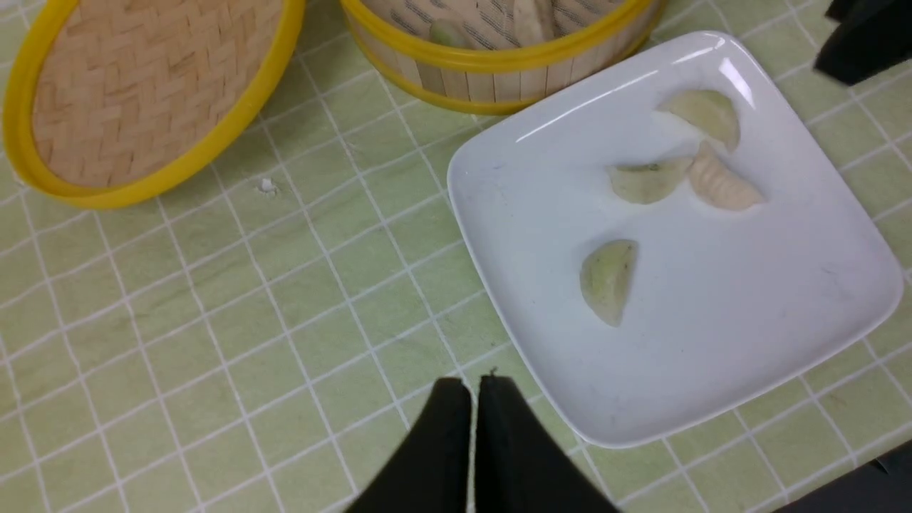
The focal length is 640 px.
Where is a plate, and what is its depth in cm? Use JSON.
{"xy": [767, 282], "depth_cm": 42.0}
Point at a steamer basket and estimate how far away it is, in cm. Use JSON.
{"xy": [486, 80], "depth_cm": 43.0}
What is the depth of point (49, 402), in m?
0.450
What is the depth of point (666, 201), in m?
0.439
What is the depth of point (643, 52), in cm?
45.1
